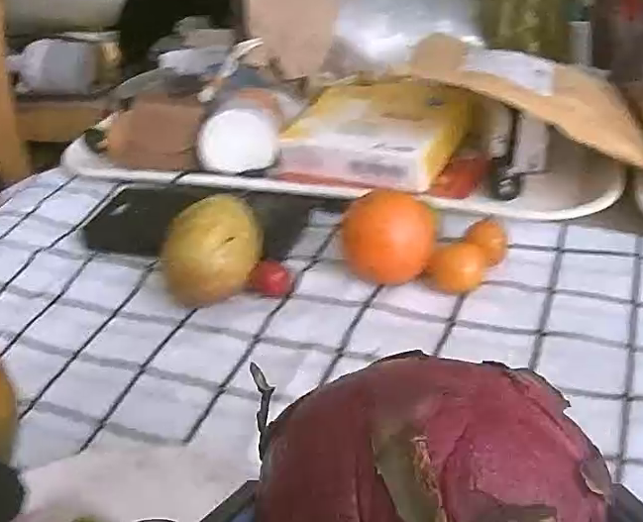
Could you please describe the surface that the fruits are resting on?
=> They are resting on a white cloth with a dark checked pattern.
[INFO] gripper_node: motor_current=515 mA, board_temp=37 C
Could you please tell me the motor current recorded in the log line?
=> The motor current recorded is 515 mA.
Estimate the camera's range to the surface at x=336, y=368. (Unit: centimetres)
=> It's 35.6 centimetres away.
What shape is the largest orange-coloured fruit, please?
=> It is round, like a ball.
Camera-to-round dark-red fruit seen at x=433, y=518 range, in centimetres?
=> I'd say 10.0 centimetres.
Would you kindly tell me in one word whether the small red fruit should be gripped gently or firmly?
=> Gently
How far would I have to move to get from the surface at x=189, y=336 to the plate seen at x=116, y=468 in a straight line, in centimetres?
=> Approximately 12.2 centimetres.
